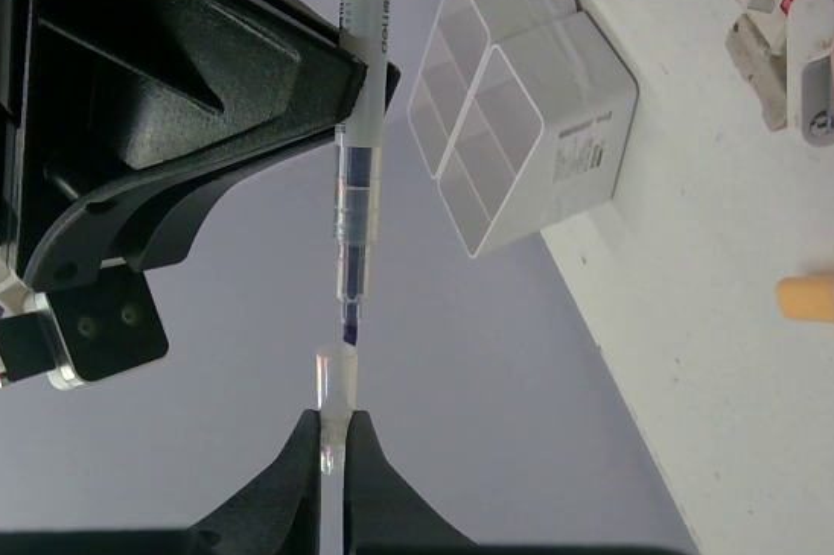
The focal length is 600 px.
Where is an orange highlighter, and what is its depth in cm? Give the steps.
Location: (805, 297)
Edge pixels: (810, 277), (810, 320)
Size in the image = 320 - 277 = 43 px
Real size ≈ 2.2 cm
Distance from the camera = focal length · real size / size in the image = 600 · 2.2 / 43 = 30.7 cm
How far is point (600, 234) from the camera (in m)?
0.592
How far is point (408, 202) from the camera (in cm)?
92.3
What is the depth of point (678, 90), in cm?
36.4
